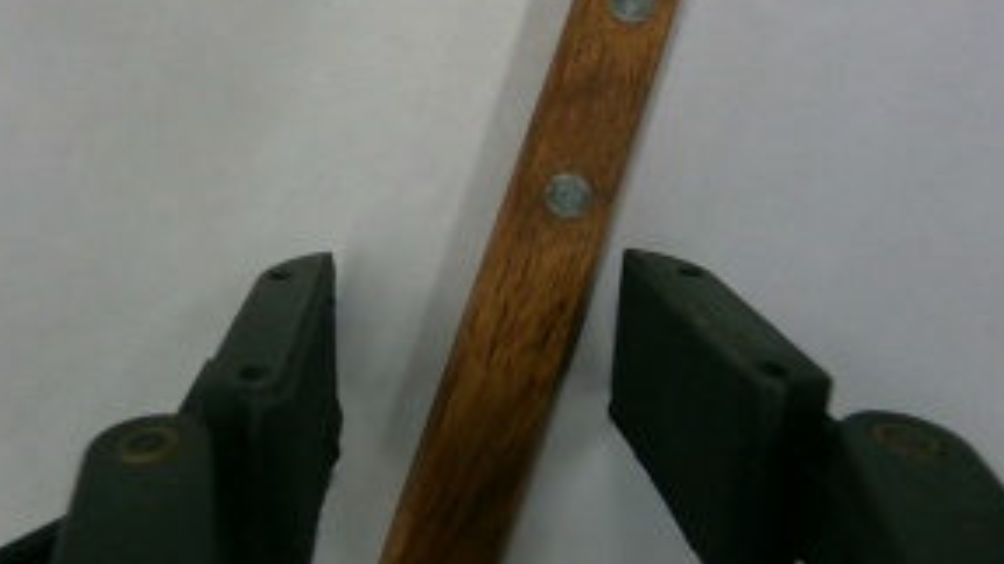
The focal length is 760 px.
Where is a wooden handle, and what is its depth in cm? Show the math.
Location: (533, 285)
Opposite edges: (486, 254), (589, 289)
Size in pixels = sqrt((589 - 486)**2 + (289 - 254)**2) = 109 px
Physical size ~ 1.5 cm
Depth = focal length * physical size / size in pixels = 760 * 1.5 / 109 = 10.5 cm
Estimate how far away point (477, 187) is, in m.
0.112
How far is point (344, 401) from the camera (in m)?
0.113
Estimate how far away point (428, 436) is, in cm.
10.7
